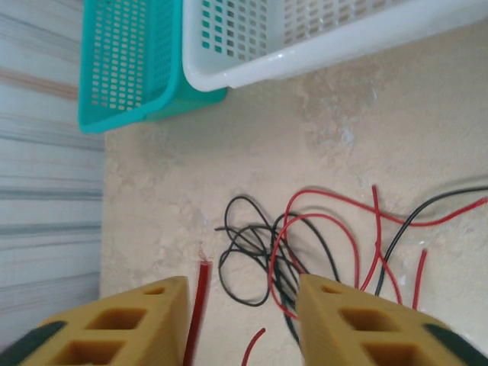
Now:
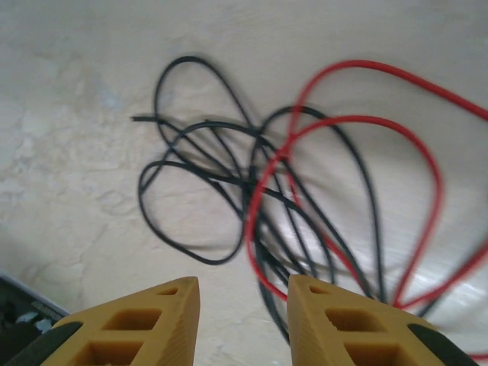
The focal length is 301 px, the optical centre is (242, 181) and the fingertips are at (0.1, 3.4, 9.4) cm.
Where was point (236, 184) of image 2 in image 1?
[264, 255]
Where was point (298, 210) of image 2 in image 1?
[294, 266]
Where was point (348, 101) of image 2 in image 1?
[307, 207]
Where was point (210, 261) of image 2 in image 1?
[255, 305]
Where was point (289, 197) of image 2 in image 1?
[289, 260]
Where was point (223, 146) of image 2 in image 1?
[258, 237]
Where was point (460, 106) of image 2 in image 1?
[353, 204]
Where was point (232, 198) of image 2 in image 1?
[264, 264]
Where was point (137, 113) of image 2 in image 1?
[217, 227]
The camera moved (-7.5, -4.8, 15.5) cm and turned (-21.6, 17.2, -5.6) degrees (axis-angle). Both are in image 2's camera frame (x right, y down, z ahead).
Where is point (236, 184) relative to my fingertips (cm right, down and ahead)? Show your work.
Match in image 1: (264, 255)
Lens distortion: small
Corrected for the turn = (264, 255) rotated by (21.6, -17.2, 5.6) degrees = (170, 137)
Shift in x = 170 − 236 = -66 px
Pixels from centre = 170 − 242 = -72 px
Depth = (focal length × move right − pixels from centre × move ahead) ÷ shift = (301 × (-7.5) − (-72) × 15.5) ÷ (-66) = (-2257.5 − (-1116)) ÷ (-66) = -1141.5 ÷ (-66) = 17.3 cm
Right of the camera = (x − centre x) × depth ÷ focal length = (236 − 242) × 17.3 ÷ 301 = -0.3 cm
Down from the camera = (y − centre y) × depth ÷ focal length = (184 − 181) × 17.3 ÷ 301 = 0.2 cm
Offset = (right, down, depth) − fingertips = (-0.3, 0.2, 17.3) − (0.1, 3.4, 9.4) = (-0.4, -3.2, 7.9) cm
If I closed now, would that point be between the fingertips? no
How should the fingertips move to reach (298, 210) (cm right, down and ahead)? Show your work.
Match in image 1: (294, 266)
Lens distortion: small
Corrected for the turn = (294, 266) rotated by (21.6, -17.2, 5.6) degrees = (199, 150)
Shift in x = 199 − 298 = -99 px
Pixels from centre = 199 − 242 = -43 px
Depth = (focal length × move right − pixels from centre × move ahead) ÷ shift = (301 × (-7.5) − (-43) × 15.5) ÷ (-99) = (-2257.5 − (-666.5)) ÷ (-99) = -1591 ÷ (-99) = 16.1 cm
Right of the camera = (x − centre x) × depth ÷ focal length = (298 − 242) × 16.1 ÷ 301 = 3.0 cm
Down from the camera = (y − centre y) × depth ÷ focal length = (210 − 181) × 16.1 ÷ 301 = 1.6 cm
Offset = (right, down, depth) − fingertips = (3.0, 1.6, 16.1) − (0.1, 3.4, 9.4) = (2.9, -1.8, 6.7) cm
If I closed now, would that point be between the fingertips? no
